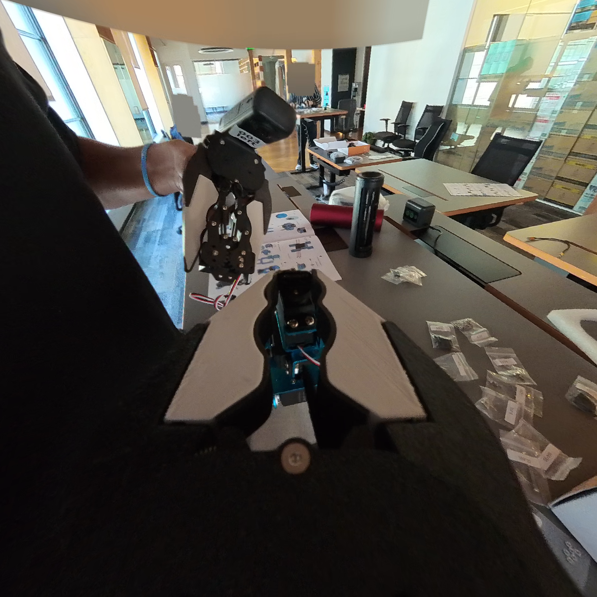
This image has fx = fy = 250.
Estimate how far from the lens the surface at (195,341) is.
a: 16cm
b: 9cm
b
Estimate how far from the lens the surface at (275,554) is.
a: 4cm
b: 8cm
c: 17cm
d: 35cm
a
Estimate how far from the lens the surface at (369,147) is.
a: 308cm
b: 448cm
a
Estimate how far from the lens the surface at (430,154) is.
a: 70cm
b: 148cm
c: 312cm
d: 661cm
c
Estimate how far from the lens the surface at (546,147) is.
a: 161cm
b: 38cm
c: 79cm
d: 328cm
d
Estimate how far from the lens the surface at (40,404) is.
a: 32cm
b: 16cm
b
